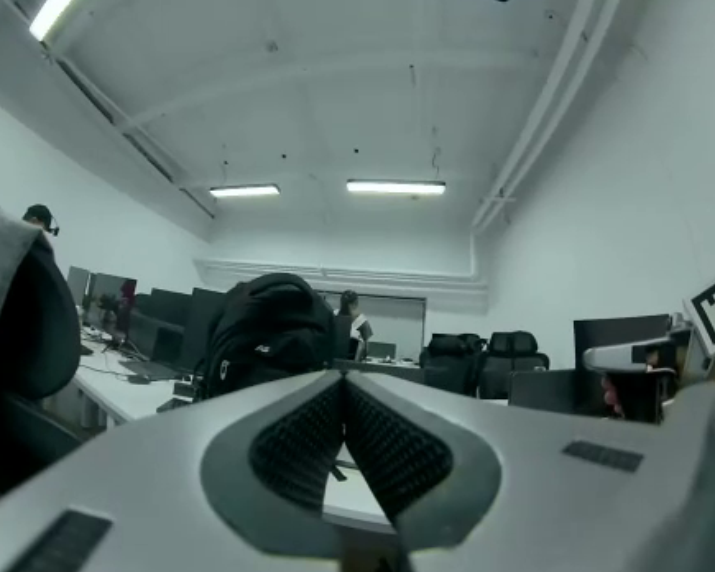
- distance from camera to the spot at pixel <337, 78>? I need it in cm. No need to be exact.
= 191
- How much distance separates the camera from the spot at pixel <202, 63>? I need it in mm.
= 1639
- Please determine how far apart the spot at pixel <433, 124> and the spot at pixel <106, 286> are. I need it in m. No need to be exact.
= 3.33
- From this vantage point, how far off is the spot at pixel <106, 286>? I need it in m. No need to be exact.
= 1.17
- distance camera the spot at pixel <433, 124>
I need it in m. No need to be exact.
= 2.37
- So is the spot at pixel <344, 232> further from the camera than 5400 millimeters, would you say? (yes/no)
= No
